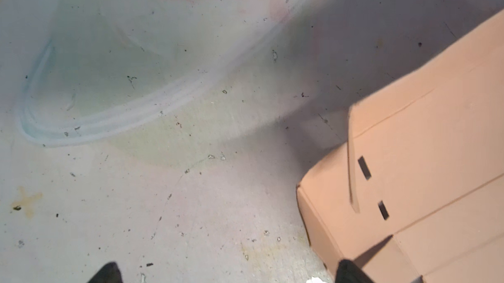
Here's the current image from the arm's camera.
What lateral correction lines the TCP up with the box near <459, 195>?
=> right: 0.185 meters
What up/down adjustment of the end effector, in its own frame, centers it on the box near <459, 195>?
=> down: 0.064 meters
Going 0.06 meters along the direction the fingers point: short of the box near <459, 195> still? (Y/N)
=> Y
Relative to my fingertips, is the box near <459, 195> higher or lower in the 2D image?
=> higher
